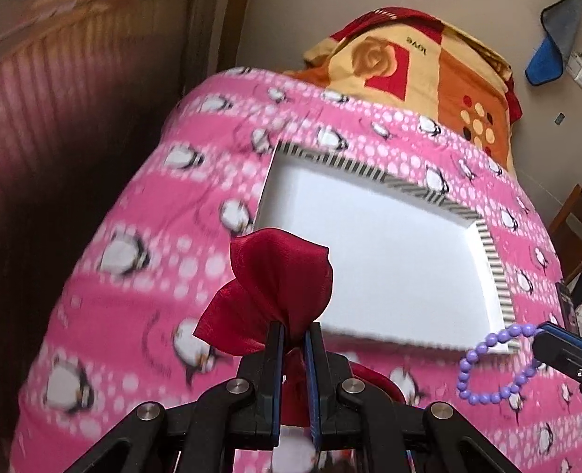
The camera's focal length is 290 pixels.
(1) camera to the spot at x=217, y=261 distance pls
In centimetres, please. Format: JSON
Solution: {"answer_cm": 26.1}
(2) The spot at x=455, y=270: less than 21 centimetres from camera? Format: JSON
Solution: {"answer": false}
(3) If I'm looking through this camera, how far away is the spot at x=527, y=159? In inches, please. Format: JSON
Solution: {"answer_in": 29.5}
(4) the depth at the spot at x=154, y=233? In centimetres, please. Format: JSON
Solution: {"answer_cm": 25.6}
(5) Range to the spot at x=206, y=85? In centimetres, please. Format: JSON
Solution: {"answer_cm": 44.6}
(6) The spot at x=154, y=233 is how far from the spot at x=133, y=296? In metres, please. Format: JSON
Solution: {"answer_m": 0.066}
